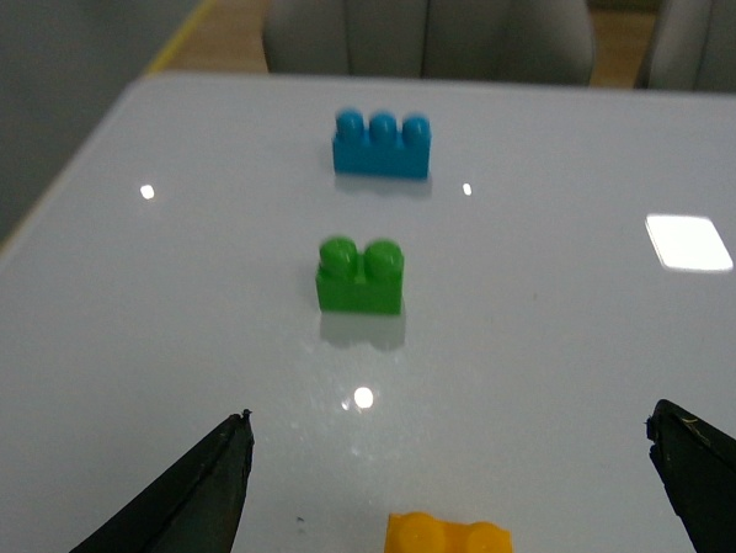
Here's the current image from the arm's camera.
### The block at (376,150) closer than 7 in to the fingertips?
no

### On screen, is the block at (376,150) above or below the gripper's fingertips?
above

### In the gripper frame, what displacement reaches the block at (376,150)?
1.0 in to the left; 1.7 in down; 16.3 in forward

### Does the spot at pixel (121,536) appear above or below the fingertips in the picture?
below

